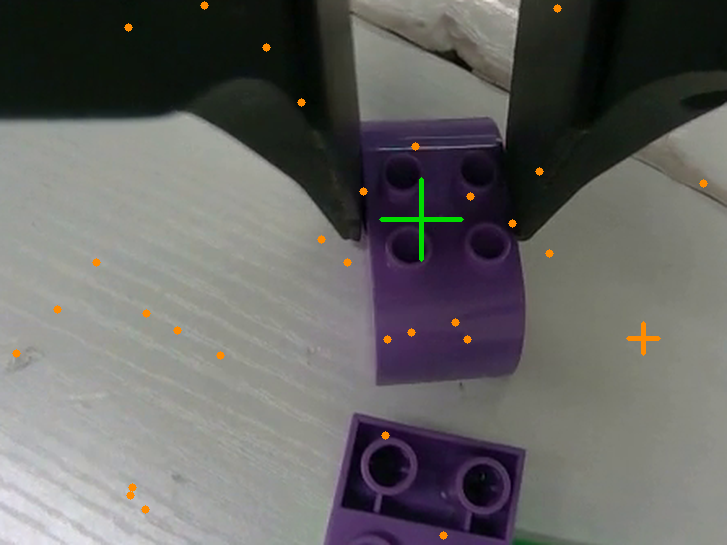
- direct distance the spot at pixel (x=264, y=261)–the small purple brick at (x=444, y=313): 4.7 cm.
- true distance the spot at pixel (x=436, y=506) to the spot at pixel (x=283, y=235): 7.4 cm.
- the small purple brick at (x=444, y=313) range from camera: 12.6 cm.
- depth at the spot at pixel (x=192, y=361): 14.2 cm.
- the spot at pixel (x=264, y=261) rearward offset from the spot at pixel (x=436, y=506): 4.4 cm.
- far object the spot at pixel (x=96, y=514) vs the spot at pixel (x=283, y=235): The spot at pixel (x=283, y=235).
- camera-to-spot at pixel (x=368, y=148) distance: 13.8 cm.
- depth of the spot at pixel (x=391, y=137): 13.9 cm.
